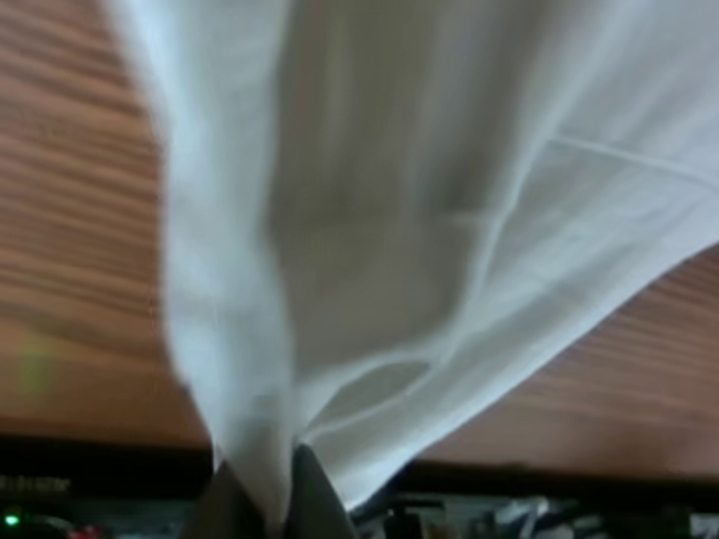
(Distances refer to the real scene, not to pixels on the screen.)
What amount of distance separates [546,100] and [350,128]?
0.163 ft

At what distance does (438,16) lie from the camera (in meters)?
0.141

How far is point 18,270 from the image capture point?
18.7 cm

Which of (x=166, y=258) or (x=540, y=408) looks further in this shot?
(x=540, y=408)

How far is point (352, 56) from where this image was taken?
5.72 inches

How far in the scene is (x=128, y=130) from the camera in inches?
5.93

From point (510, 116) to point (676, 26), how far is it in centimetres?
4.1

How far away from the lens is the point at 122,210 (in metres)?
0.174

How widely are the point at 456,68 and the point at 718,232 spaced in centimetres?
13.6

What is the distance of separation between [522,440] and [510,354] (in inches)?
5.70

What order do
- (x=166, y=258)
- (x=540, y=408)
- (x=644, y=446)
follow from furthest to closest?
(x=644, y=446) → (x=540, y=408) → (x=166, y=258)

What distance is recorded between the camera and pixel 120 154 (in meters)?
0.156

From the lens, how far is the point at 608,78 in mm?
168

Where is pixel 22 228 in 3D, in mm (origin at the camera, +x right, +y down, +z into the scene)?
(-95, -11, 172)

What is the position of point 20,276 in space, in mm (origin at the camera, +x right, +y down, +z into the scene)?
(-105, 2, 190)

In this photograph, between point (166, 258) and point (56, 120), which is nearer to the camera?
point (56, 120)

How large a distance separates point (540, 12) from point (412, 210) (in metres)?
0.066

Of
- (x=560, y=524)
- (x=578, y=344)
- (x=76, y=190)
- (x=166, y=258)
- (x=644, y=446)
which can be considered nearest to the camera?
(x=76, y=190)

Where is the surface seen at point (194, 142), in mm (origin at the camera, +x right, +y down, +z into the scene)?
(-41, -32, 156)

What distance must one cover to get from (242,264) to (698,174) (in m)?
0.141

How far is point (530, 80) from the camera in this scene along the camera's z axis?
0.528 ft

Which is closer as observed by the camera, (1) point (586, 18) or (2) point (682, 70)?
(1) point (586, 18)

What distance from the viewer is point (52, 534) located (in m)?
0.278
